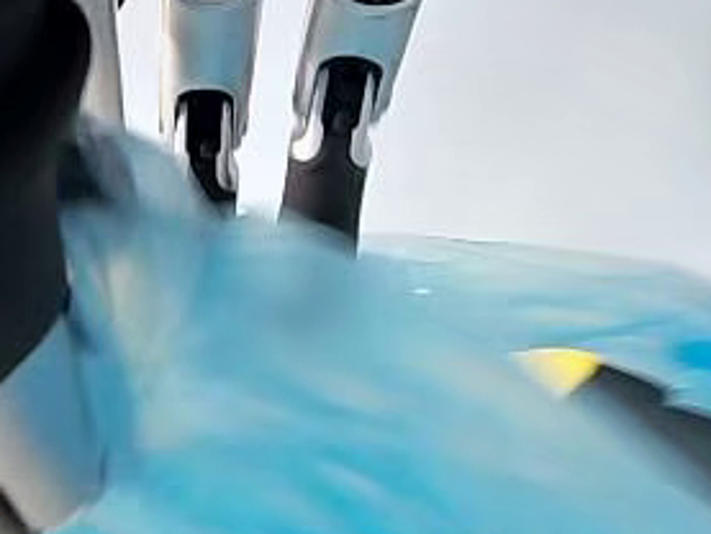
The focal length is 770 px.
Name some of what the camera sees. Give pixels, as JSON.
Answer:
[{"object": "blue film", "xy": [463, 491]}]

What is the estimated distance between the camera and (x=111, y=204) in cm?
10.8

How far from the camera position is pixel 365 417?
0.333 ft

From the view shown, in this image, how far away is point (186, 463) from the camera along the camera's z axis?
11.5cm

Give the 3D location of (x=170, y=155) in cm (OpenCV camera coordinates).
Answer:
(-3.0, -1.8, 12.3)

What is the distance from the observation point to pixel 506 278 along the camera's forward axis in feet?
0.37

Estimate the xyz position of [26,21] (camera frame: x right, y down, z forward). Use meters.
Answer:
(-0.025, -0.019, 0.055)

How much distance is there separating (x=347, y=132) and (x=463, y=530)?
7.3 cm

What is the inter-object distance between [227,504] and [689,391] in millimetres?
62

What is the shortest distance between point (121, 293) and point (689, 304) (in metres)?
0.07

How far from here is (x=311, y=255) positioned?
0.13 meters

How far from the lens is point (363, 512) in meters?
0.10

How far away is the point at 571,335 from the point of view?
112 millimetres

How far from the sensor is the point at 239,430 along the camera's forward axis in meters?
0.10
